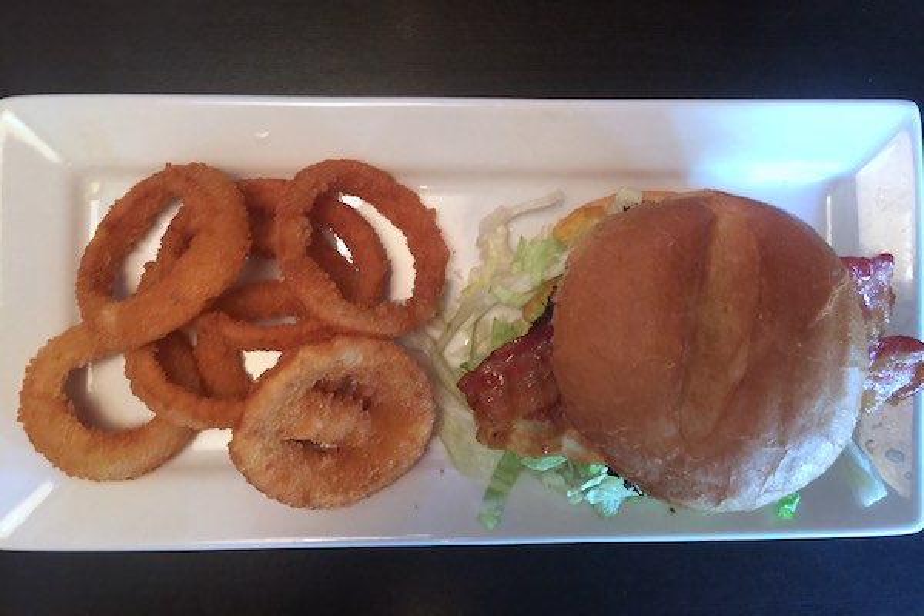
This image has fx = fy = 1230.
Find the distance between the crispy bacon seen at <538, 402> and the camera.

41.0 cm

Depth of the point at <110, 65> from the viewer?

47.0 cm

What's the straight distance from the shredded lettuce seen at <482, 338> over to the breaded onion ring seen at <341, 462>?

6.9 cm

